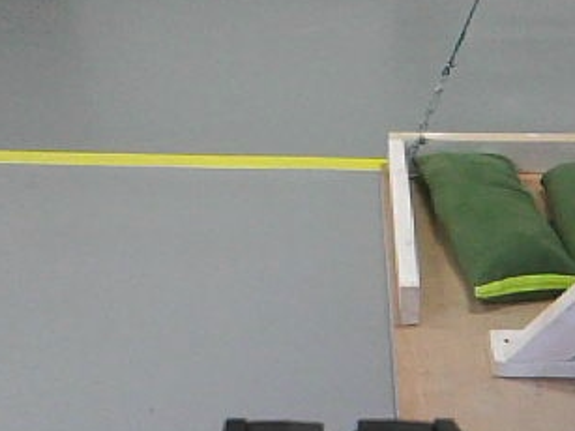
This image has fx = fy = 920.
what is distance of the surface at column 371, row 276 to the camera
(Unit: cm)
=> 167.5 cm
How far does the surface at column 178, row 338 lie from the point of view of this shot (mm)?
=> 1538 mm
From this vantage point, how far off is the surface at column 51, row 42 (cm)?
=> 265.1 cm
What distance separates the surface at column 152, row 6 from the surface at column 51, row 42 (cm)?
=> 37.2 cm
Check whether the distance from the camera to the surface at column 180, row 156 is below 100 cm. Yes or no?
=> no
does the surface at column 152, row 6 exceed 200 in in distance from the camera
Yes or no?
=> no
